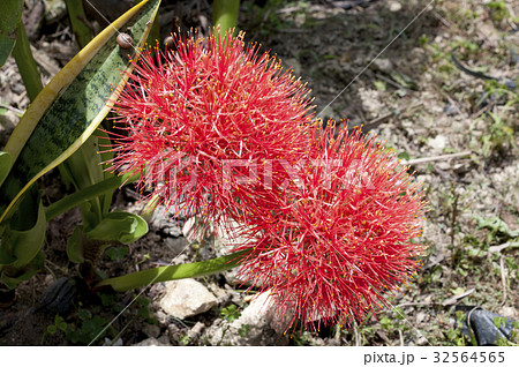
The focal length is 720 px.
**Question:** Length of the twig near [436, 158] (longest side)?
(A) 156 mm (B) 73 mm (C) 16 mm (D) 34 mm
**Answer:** B

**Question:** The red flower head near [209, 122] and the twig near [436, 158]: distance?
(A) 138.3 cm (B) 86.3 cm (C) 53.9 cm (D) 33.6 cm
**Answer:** D

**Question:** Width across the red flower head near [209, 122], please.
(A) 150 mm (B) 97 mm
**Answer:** A

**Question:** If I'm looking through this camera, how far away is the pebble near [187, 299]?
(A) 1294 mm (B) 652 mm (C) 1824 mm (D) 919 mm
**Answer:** B

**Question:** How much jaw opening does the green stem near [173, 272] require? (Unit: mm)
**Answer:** 11 mm

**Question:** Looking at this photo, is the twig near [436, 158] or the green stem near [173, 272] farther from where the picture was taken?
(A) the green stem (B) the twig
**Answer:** B

